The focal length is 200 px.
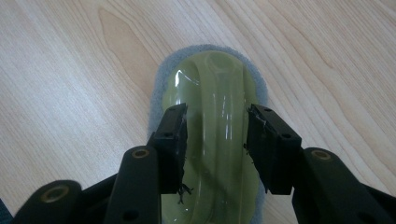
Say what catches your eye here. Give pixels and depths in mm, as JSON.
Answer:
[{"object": "scrubber", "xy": [212, 93], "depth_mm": 94}]

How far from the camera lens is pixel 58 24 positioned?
0.492ft

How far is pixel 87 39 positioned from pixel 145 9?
50mm

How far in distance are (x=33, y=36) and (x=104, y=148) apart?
9.7cm

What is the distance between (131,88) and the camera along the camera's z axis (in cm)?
15.1

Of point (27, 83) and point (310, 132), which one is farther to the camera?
point (310, 132)

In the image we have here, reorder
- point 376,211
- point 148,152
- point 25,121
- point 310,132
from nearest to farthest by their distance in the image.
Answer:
point 376,211 < point 148,152 < point 25,121 < point 310,132

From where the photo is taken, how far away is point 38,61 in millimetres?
145

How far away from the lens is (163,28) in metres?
0.16

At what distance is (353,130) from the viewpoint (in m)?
0.17

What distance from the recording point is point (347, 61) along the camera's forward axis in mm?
175

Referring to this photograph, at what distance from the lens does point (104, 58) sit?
0.15 m

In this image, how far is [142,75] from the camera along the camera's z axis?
15.3 cm

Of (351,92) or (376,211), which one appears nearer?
(376,211)

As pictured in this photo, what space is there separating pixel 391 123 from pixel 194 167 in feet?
0.61

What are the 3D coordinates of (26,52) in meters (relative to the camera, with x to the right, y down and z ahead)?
(-0.123, -0.043, 0.145)

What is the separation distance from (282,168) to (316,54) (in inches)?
5.47

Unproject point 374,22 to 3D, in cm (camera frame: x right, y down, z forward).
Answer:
(16.0, -8.1, 18.3)
